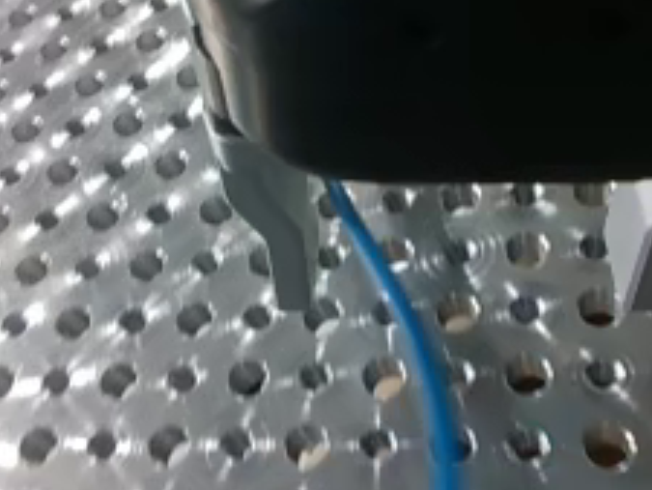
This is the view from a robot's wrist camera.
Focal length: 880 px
Q: When you look at this photo, can you tell me which of the two, the surface at (108, 349) or the surface at (554, 352), is positioned farther away from the camera that took it?
A: The surface at (108, 349) is further.
Q: Tell me the distance from the viewpoint to the surface at (383, 416). Roughly is fine.
A: About 17cm from the camera.
Q: What distance is the surface at (195, 343) from the camera at? Roughly is fine.
A: 19cm.
Q: Is the surface at (499, 247) more than 45cm from where the picture was taken? Return a boolean.
A: False
Q: How far away does the surface at (166, 137) sit from the point where this was shot? Roughly is fine.
A: I'd estimate 22cm.
Q: Estimate depth: the surface at (467, 323). Roughly is fine.
A: It's 18cm away.
Q: Distance from the surface at (554, 352) to the surface at (108, 349)? Roughly is fine.
A: My estimate is 9cm.
